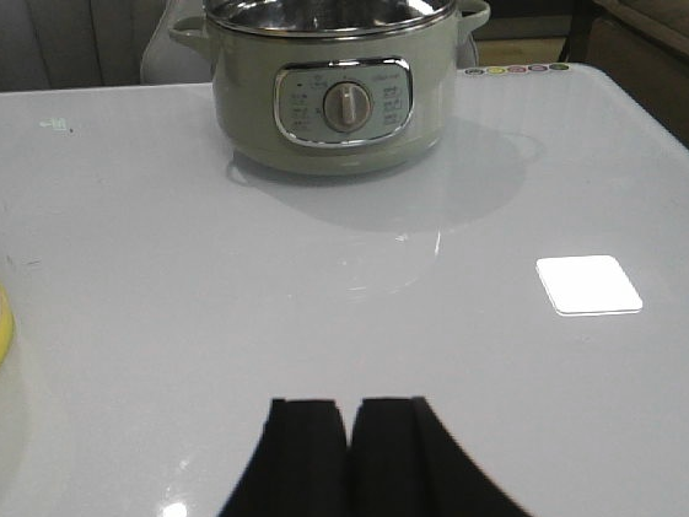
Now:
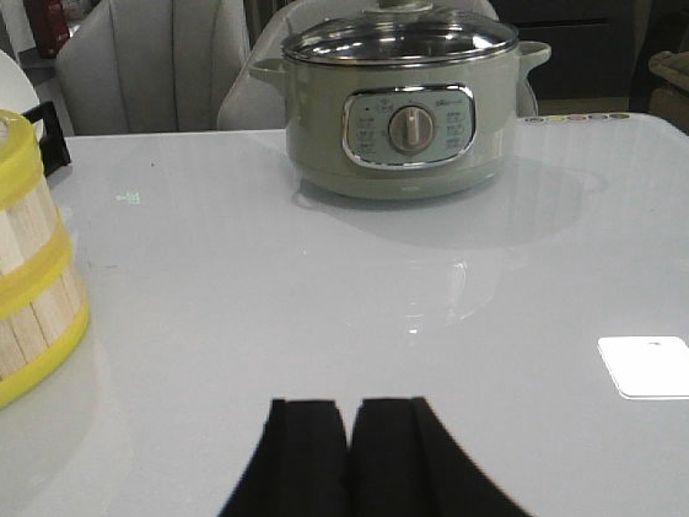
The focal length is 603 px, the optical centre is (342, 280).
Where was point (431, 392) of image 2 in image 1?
hidden
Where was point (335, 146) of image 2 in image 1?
[268, 123]
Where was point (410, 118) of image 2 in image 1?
[345, 95]
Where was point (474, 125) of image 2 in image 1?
[412, 99]
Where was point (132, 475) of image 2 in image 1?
[69, 515]
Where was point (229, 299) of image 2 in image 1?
[162, 299]
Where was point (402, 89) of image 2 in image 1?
[336, 63]
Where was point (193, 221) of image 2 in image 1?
[120, 203]
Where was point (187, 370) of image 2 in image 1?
[122, 387]
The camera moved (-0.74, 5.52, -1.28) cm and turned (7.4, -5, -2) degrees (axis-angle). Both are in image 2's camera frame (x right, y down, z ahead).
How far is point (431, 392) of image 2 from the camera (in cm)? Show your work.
Match in image 1: hidden, so can't triangulate
Depth by eye ≈ 36.5 cm
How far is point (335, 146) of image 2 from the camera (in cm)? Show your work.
Match in image 1: (268, 123)
Lens distortion: small
With the camera's turn undone = (268, 123) rotated by (-7.4, 5, 2) degrees = (326, 203)
Parallax in y = 203 − 146 = 57 px
Pixels from centre = 203 − 280 = -77 px
Depth = (focal length × move down − pixels from centre × move ahead) / parallax = (603 × 5.52 − (-77) × (-1.28)) / 57 = (3328.56 − 98.56) / 57 = 3230 / 57 = 56.7 cm
